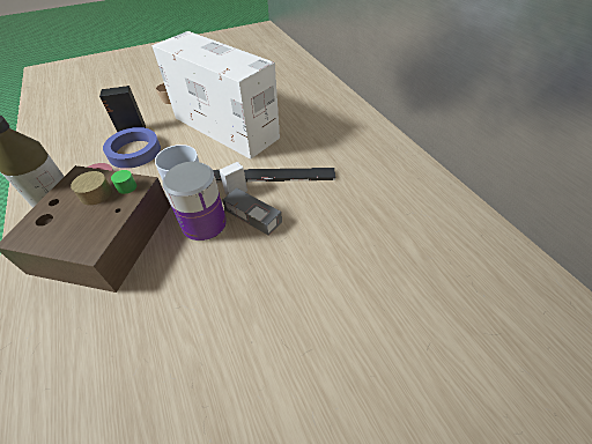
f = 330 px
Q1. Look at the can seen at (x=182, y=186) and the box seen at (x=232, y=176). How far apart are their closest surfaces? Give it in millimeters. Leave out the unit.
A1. 32

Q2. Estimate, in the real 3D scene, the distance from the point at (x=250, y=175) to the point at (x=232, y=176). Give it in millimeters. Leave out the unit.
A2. 67

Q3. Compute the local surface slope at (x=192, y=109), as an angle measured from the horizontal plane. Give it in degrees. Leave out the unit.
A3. 90

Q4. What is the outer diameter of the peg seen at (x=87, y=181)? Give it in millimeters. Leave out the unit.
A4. 47

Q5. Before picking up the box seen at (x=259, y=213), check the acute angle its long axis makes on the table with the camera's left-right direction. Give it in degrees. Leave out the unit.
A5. 36

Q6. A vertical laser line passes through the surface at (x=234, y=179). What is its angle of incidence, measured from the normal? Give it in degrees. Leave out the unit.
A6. 89

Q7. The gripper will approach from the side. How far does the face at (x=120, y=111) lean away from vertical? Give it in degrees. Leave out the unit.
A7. 0

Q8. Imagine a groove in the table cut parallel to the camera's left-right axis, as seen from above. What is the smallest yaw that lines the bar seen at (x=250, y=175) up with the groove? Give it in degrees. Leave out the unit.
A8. 0

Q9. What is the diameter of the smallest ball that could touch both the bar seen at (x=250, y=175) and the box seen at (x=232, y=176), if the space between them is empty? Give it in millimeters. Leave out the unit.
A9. 10

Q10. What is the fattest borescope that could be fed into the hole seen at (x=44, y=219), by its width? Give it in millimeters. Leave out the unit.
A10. 23

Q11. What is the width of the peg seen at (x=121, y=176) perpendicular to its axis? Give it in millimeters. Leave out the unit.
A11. 29

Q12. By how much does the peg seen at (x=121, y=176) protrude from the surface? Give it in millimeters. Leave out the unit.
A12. 24

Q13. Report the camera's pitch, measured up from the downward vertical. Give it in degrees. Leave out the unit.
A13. 40

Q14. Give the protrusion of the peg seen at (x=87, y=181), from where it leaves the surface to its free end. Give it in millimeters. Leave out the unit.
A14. 27

